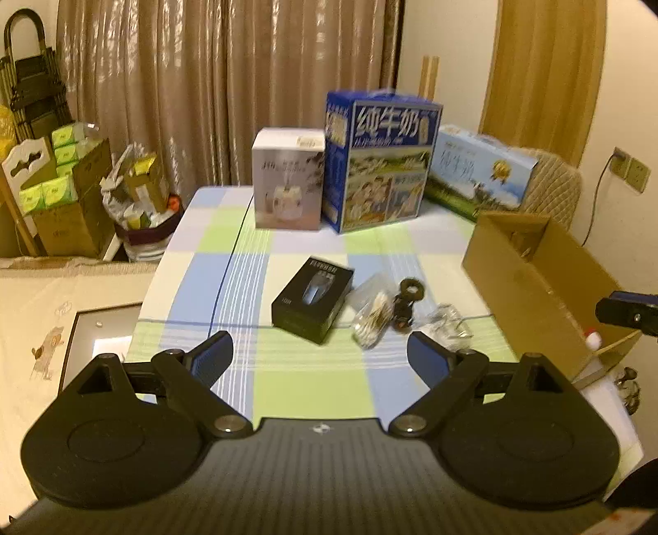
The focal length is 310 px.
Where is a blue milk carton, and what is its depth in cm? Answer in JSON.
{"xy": [380, 136], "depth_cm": 53.0}
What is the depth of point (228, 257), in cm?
55.3
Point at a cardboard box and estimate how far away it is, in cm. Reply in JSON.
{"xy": [542, 287], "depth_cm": 34.7}
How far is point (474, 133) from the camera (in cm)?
70.3
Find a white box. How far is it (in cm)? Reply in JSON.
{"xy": [286, 157], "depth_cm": 53.0}
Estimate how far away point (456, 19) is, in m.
0.701
